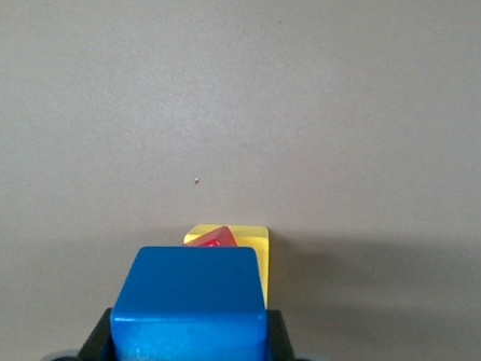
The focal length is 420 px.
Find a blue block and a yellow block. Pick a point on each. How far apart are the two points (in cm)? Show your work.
Blue block: pixel (189, 304), depth ≈ 14.3 cm
Yellow block: pixel (255, 235), depth ≈ 25.7 cm
Gap in the image plane ≈ 3.2 cm
Depth gap = 25.7 - 14.3 = 11.4 cm
Total distance = sqrt(gap in the image plane^2 + depth gap^2) = sqrt(3.2^2 + 11.4^2) = 11.8 cm
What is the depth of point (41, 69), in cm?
29.5
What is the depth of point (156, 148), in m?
0.290
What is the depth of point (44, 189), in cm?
29.8
